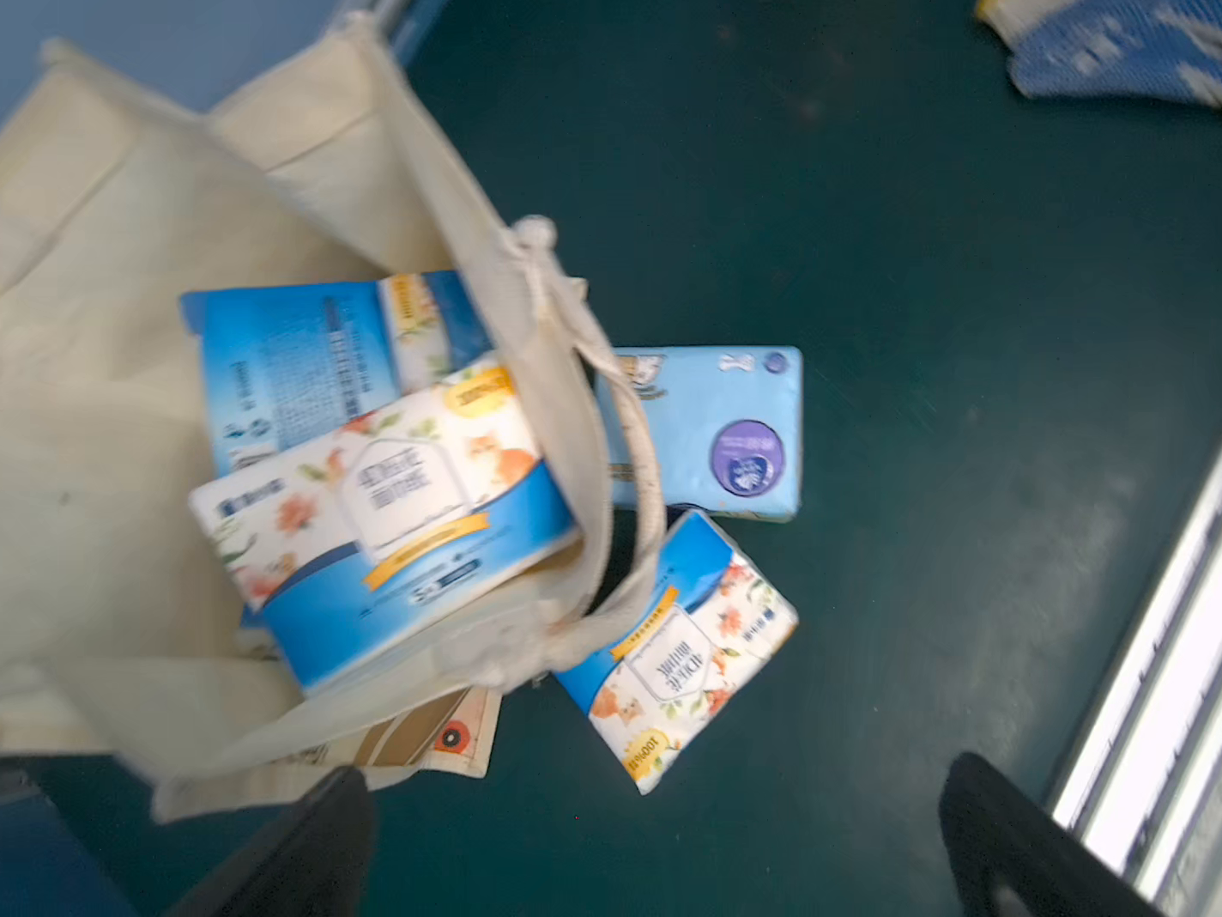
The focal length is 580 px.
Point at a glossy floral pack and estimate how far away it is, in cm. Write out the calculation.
Location: (384, 521)
Endpoints: (343, 427), (433, 621)
Size in the image = √((433 − 343)² + (621 − 427)²) = 214 px
Actual size ≈ 8.3 cm
Distance from the camera = focal length × actual size ÷ size in the image = 580 × 8.3 ÷ 214 = 22.5 cm
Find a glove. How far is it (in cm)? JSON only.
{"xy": [1134, 31], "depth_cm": 40.7}
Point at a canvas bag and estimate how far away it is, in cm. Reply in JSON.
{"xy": [40, 604], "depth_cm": 23.3}
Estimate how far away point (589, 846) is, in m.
0.382
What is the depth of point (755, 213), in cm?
45.2
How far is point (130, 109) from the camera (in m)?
0.228
